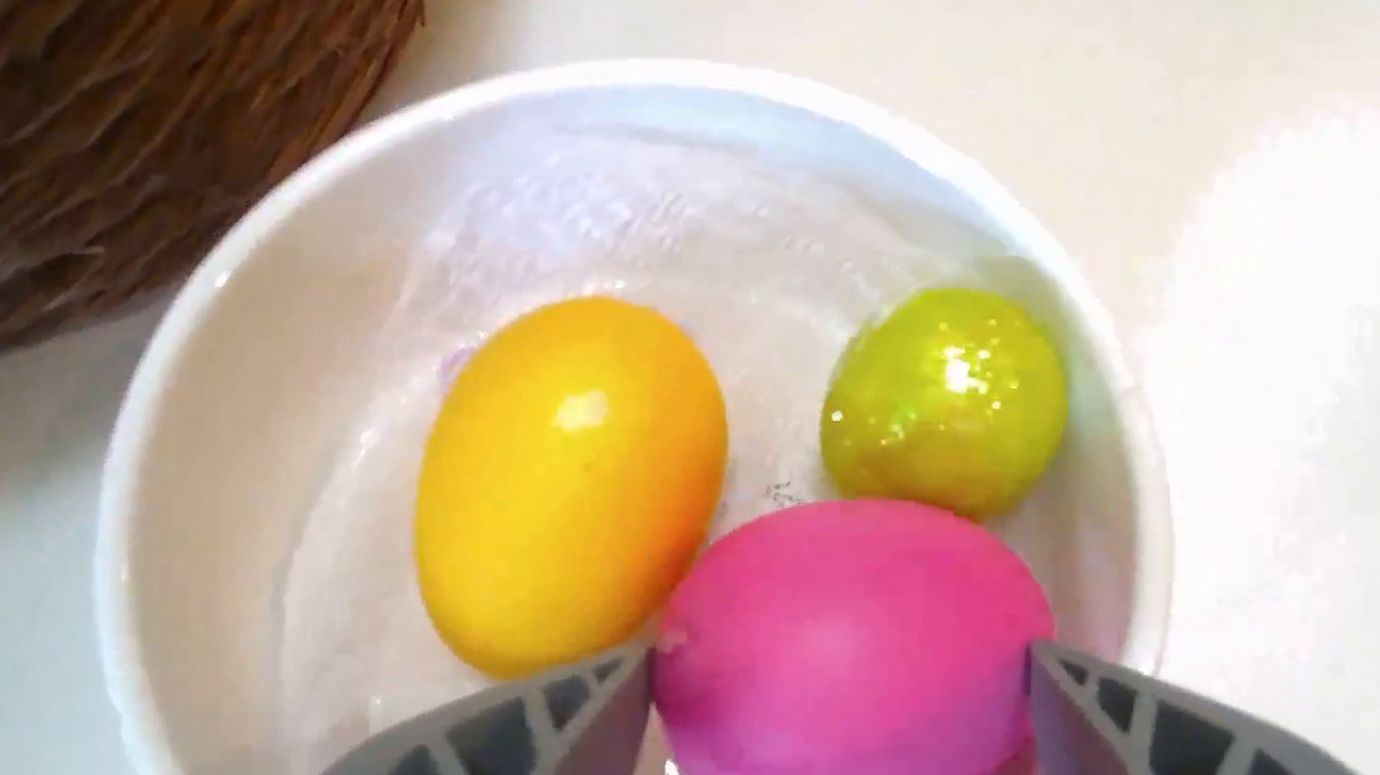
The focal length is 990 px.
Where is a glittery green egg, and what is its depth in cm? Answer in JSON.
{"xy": [944, 400], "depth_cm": 13.8}
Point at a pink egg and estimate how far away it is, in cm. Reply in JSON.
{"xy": [850, 661], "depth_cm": 11.4}
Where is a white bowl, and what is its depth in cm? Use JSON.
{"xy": [229, 380], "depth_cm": 13.5}
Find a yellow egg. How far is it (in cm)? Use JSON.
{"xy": [569, 485], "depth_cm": 12.6}
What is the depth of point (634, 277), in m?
0.18
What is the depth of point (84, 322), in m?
0.17
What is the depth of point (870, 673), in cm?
11.3
